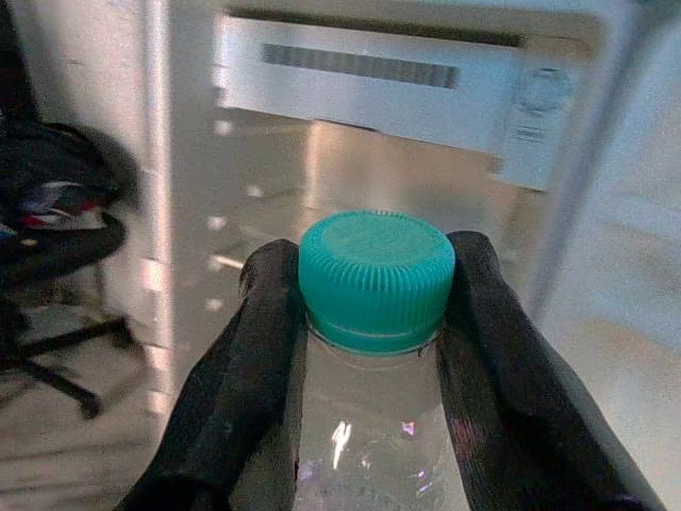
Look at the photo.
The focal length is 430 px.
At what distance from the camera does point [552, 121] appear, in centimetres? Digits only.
27.4
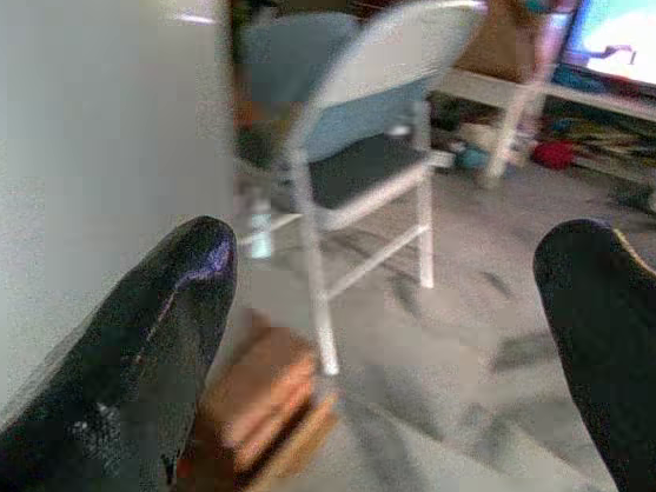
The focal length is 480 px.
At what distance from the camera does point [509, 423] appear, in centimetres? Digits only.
97.0
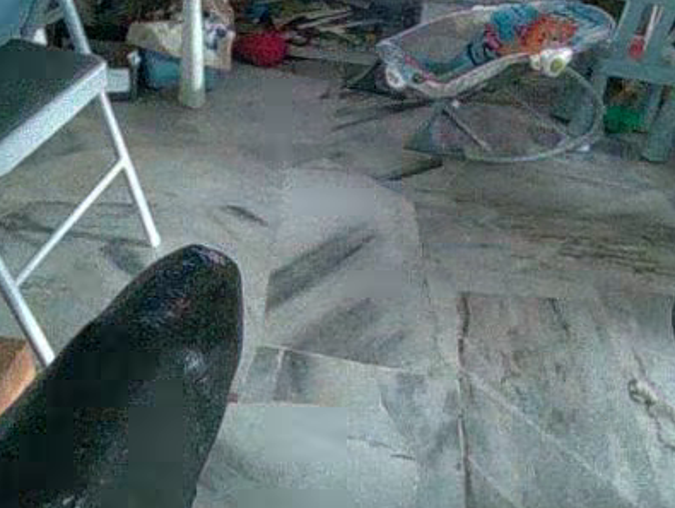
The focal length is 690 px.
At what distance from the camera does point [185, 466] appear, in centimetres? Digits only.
8.3
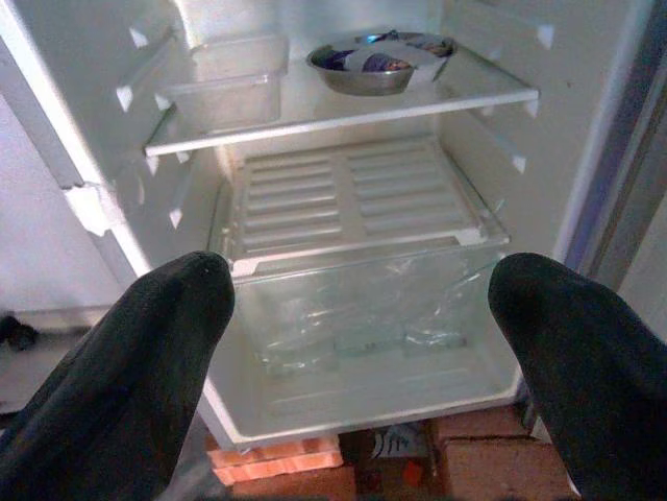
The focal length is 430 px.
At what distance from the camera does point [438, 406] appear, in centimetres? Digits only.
59.3
